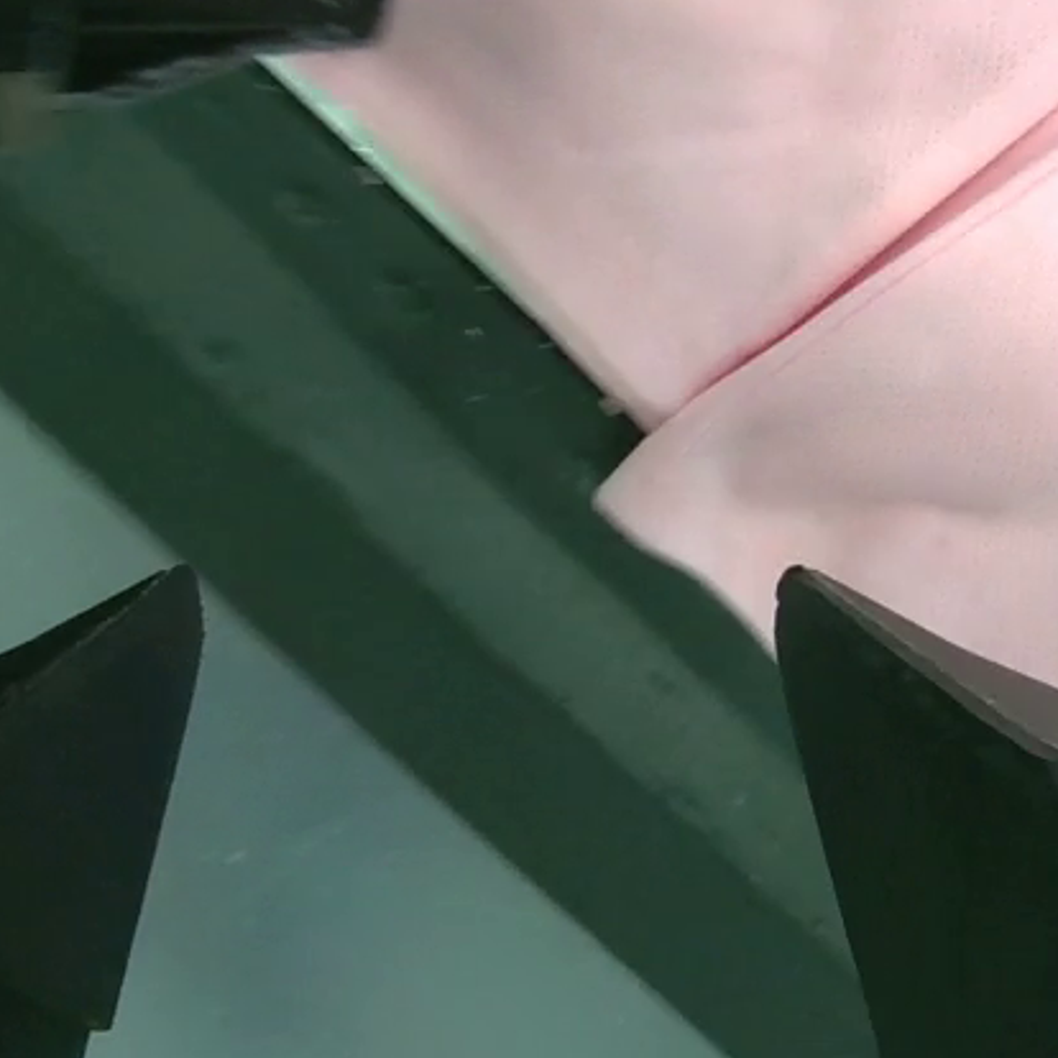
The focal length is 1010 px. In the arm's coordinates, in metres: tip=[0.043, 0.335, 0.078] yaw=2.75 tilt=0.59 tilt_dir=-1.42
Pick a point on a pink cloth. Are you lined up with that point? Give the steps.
Pink cloth: at (875, 152)
Where the gripper would land: (594, 445)
Error right in the image: about 0.047 m
Error up in the image: about 0.059 m
Image right, in the arm's axes = (cos(yaw), sin(yaw)) = (cos(2.75), sin(2.75)) = (-0.924, 0.382)
Image up, in the arm's axes = (-sin(yaw), cos(yaw)) = (-0.382, -0.924)
Move = error right * image right + error up * image up = 0.047 * (-0.924, 0.382) + 0.059 * (-0.382, -0.924) = (-0.066, -0.037) m
Goal = tip + move = (0.043, 0.335) + (-0.066, -0.037) = (-0.023, 0.298) m
Distance to move = sqrt((-0.066)^2 + (-0.037)^2) = 0.076 m
Lined up (within 0.02 m)? 0.076 >= 0.02, so no
